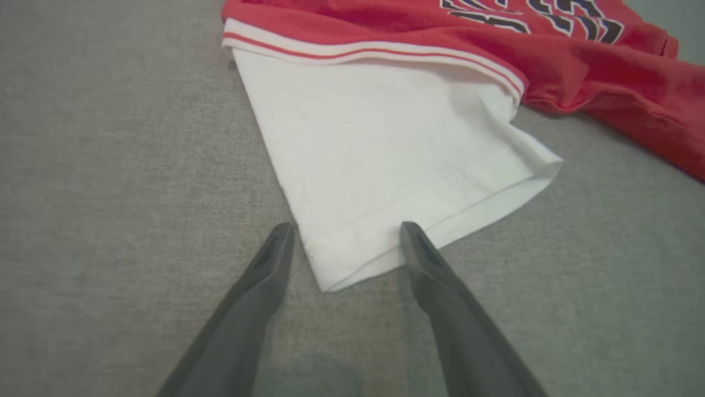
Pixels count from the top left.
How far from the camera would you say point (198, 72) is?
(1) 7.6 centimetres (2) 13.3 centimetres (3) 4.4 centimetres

2

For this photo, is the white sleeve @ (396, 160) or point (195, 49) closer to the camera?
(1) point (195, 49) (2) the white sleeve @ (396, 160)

2

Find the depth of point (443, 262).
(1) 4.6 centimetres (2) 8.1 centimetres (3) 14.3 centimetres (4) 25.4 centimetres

2

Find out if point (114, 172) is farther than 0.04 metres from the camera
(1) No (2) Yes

2

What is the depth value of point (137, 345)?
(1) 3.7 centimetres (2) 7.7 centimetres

2

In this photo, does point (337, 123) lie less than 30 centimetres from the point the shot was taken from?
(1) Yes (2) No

1

